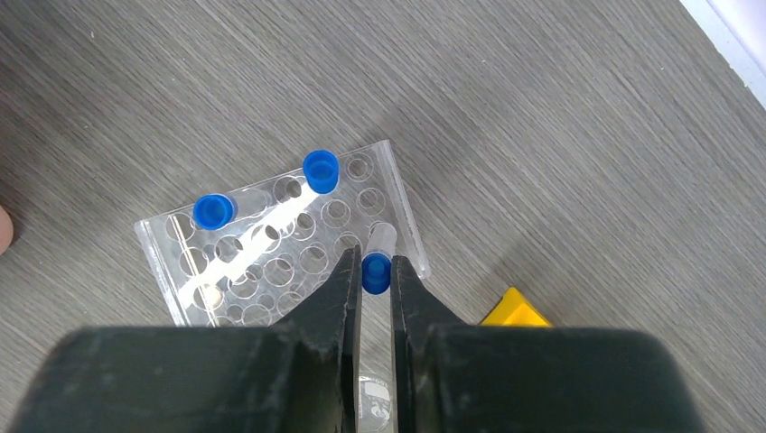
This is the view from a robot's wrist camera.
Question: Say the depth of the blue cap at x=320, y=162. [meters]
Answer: I'd estimate 0.140 meters.

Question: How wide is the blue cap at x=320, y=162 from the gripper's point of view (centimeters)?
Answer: 1.2 centimeters wide.

